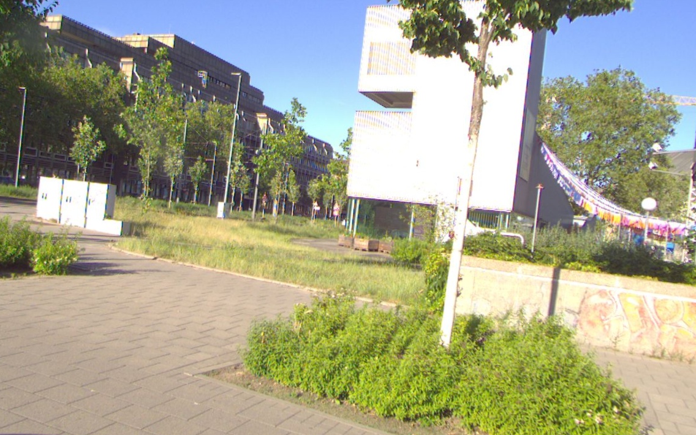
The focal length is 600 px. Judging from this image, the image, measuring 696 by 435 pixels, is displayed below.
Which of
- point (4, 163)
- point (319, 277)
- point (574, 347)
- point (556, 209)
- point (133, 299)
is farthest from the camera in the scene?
point (4, 163)

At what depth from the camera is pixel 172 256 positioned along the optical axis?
1183 cm

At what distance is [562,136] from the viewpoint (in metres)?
77.4

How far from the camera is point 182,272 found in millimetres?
10166

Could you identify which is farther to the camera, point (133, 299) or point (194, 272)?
point (194, 272)

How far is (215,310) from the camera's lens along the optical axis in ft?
24.0

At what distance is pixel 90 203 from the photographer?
60.2 ft

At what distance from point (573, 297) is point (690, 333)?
138 centimetres

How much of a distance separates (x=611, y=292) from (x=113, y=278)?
6924 millimetres

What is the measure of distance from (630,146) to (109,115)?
6138cm

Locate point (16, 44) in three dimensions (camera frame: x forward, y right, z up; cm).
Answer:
(849, -489, 246)

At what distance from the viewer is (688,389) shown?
6.52 meters

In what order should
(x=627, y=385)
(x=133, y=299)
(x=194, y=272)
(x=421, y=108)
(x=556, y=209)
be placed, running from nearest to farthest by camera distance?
(x=627, y=385) < (x=133, y=299) < (x=194, y=272) < (x=421, y=108) < (x=556, y=209)

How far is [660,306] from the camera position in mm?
8123

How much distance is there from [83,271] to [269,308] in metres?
3.35

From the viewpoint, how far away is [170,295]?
7.83m

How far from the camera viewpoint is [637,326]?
323 inches

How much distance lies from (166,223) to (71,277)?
1623 centimetres

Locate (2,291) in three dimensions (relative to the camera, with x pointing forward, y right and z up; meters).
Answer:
(6.84, -4.11, -0.85)

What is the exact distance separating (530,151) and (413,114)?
22.4 feet

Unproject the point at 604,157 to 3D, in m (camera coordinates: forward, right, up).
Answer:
(67.59, 27.11, 6.16)

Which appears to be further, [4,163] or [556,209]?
[4,163]

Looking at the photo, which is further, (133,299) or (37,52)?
(37,52)
